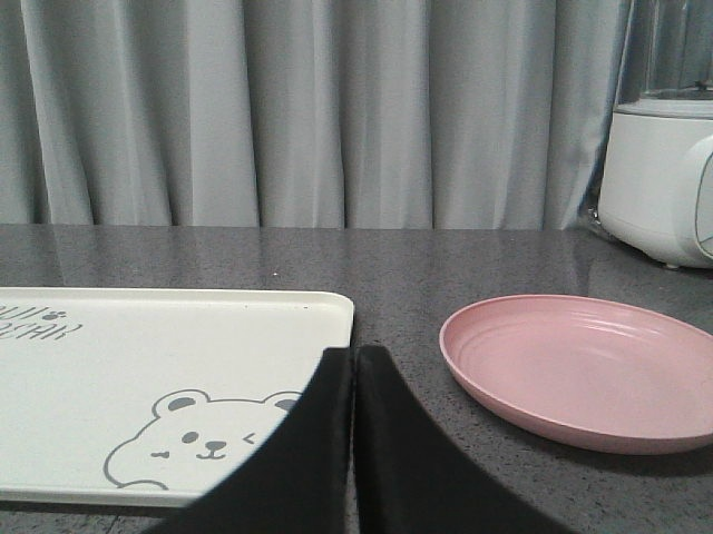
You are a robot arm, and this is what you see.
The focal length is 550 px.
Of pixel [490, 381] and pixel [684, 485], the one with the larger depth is pixel [490, 381].
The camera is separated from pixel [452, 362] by 36.0 centimetres.
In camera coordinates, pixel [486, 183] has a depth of 78.1 centimetres.
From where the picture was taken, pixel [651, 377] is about 37.8 centimetres away.
